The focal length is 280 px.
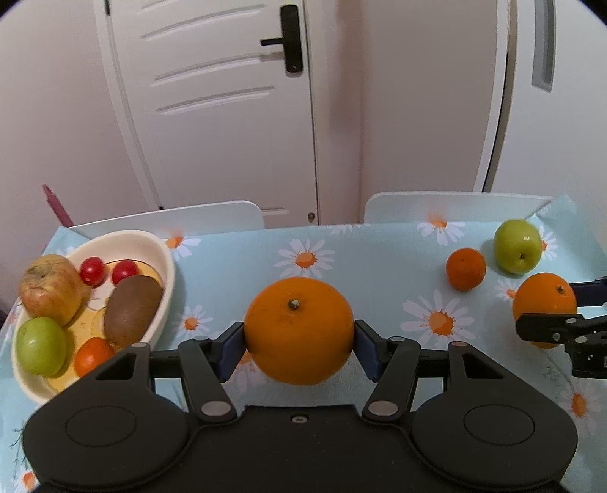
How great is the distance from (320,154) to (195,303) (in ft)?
3.369

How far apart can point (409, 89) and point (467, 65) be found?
254mm

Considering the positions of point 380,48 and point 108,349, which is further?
point 380,48

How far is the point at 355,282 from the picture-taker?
0.238 m

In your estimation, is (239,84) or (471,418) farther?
(239,84)

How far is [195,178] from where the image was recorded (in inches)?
46.44

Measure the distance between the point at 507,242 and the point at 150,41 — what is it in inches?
49.36

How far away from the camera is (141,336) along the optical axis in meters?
0.180

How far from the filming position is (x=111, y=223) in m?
0.280

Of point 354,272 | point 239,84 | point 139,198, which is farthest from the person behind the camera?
point 139,198

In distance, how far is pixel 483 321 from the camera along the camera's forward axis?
0.196 m

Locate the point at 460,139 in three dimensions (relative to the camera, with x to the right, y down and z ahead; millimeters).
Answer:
(243, -187, 350)

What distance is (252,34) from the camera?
76.5 cm

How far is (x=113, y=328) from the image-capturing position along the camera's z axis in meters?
0.175

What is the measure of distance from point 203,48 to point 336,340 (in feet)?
3.705

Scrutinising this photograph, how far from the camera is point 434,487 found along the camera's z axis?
3.5cm

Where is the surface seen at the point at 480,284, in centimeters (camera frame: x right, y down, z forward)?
(16.7, 2.0, 22.4)

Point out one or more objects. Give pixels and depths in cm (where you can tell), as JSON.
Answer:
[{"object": "white door", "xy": [227, 94], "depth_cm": 93.0}, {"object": "pink stick", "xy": [57, 204]}, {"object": "reddish apple", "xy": [51, 290]}, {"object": "kiwi", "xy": [130, 309], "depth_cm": 18.2}, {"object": "green apple", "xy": [40, 346]}, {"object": "cream fruit bowl", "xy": [167, 266], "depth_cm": 22.0}]
